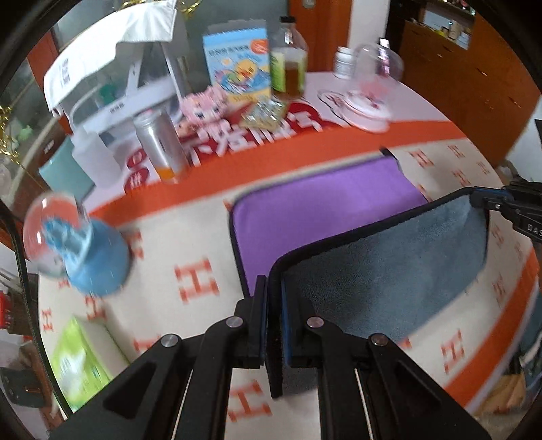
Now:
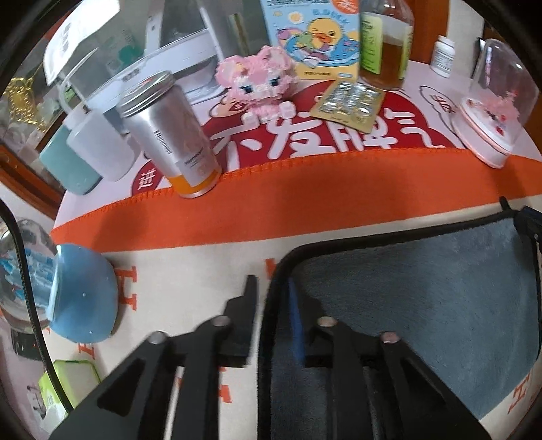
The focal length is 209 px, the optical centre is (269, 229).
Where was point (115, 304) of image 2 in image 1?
[126, 259]
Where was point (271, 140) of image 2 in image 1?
[216, 145]
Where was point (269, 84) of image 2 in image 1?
[213, 110]
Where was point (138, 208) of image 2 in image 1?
[136, 196]
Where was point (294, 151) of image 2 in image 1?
[231, 149]
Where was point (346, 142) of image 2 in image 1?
[262, 139]
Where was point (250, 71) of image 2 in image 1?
[202, 104]
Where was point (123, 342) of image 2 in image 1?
[135, 287]
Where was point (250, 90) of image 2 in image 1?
[202, 116]
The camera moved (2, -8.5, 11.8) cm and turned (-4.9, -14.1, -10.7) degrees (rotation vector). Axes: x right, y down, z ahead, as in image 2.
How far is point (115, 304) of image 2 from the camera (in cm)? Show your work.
Same point in image 1: (126, 259)
Lens distortion: too large to triangulate
Depth ~ 14.7 cm
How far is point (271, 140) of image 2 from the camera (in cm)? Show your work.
Same point in image 1: (216, 145)
Lens distortion: too large to triangulate
Depth ~ 20.6 cm
